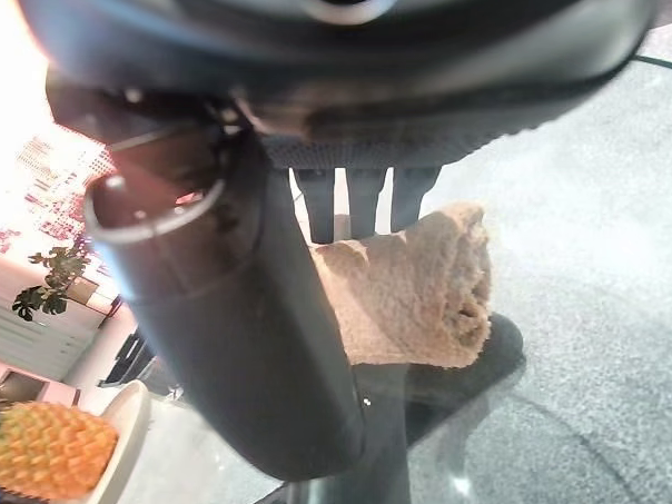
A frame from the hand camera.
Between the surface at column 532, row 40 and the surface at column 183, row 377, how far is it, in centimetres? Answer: My estimate is 7.6 centimetres.
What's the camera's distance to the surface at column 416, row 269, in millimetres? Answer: Roughly 123 millimetres.
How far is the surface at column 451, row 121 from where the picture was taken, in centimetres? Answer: I'd say 5.2 centimetres.
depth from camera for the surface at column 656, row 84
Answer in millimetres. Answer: 208 millimetres from the camera.
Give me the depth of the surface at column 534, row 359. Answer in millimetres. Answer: 157 millimetres.
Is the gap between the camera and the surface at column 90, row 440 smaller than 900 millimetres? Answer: Yes
